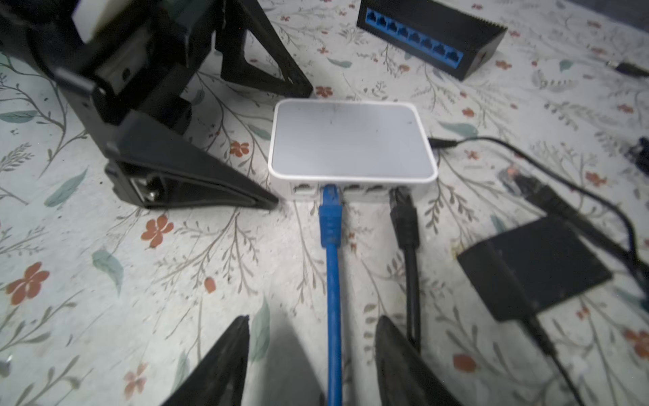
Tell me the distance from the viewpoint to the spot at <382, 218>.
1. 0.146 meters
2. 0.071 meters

1

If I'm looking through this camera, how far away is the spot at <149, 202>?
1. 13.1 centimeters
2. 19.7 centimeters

1

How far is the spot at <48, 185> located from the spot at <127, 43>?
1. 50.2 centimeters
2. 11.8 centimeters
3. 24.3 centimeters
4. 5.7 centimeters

2

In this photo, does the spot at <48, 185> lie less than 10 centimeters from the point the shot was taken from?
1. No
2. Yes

1

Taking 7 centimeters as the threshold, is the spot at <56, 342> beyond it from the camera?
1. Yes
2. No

1

